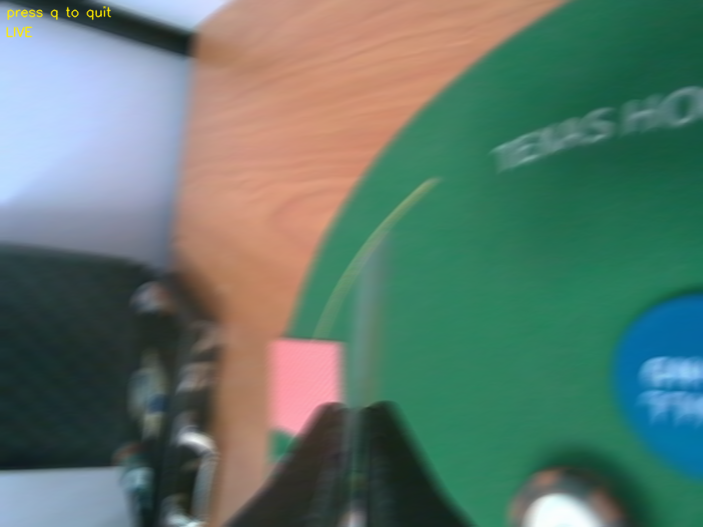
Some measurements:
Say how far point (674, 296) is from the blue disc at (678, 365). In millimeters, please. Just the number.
19
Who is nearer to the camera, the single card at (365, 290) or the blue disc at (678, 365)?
blue disc
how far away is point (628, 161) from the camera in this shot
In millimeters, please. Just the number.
138
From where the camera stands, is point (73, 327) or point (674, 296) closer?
point (674, 296)
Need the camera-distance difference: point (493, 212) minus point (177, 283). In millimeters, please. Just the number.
-355
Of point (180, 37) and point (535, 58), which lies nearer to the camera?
point (535, 58)
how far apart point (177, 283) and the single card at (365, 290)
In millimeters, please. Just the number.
359
